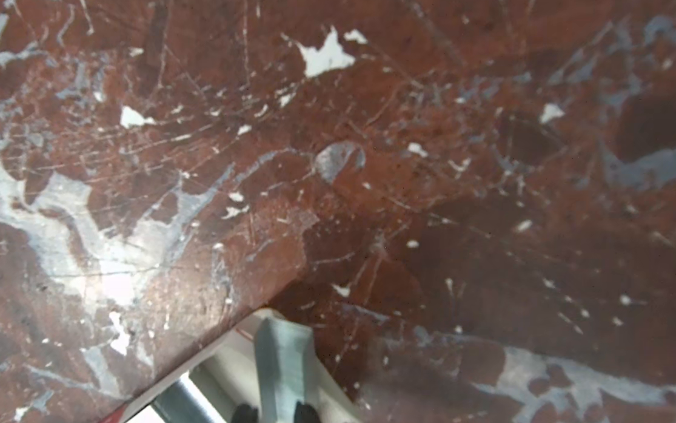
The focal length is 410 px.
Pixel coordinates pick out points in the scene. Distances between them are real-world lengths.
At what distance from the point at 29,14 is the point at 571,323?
0.152 meters

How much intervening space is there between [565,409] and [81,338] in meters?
0.133

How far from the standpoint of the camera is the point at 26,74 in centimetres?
9.1

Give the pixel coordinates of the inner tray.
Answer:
(279, 358)

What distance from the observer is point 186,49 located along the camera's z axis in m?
0.092

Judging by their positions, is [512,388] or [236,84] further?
[512,388]

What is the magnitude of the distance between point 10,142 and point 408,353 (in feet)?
0.388

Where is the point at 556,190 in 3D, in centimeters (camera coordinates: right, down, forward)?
(4.9, -0.5, 10.5)

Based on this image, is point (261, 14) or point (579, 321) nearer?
point (261, 14)

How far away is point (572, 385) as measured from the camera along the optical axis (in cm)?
11.8

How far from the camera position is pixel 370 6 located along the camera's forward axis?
0.303 feet

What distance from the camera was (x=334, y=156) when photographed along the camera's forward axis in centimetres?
10.1

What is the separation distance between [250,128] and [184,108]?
17 millimetres

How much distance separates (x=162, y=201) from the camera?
0.333ft

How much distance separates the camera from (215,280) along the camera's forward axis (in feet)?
0.352

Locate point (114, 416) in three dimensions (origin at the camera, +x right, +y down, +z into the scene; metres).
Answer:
(-0.066, 0.057, 0.114)

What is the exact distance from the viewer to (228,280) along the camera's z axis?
10.8 centimetres
